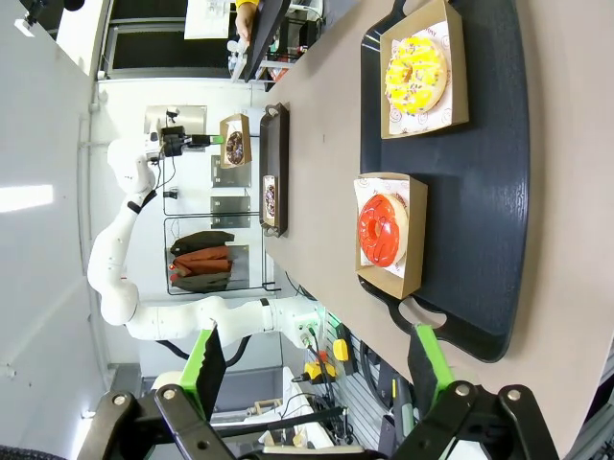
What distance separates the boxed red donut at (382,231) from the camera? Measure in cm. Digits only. 44
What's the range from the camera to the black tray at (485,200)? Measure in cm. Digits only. 31
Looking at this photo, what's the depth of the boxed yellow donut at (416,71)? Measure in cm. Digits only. 34
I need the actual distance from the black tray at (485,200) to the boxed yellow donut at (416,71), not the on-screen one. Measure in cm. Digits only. 16
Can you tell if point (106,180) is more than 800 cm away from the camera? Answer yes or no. No.
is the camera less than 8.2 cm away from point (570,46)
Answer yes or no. No.
